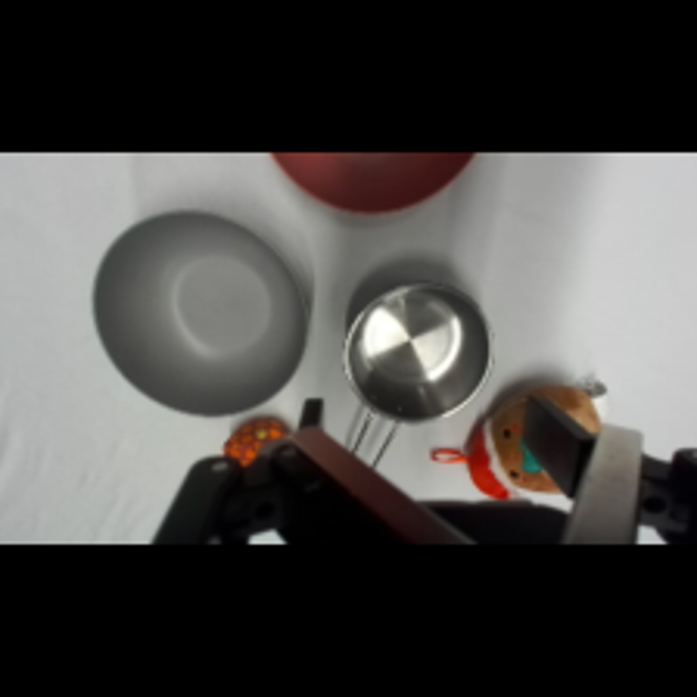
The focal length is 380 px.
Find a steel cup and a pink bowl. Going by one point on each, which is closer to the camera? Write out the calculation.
Steel cup: pixel (415, 353), depth ≈ 38.0 cm
Pink bowl: pixel (371, 175), depth ≈ 32.4 cm
Comparison: 32.4 < 38.0
Answer: pink bowl
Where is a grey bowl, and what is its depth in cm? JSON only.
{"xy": [200, 312], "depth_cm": 36.5}
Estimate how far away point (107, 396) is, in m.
0.397
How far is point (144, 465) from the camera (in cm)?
42.5
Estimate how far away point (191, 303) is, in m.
0.362
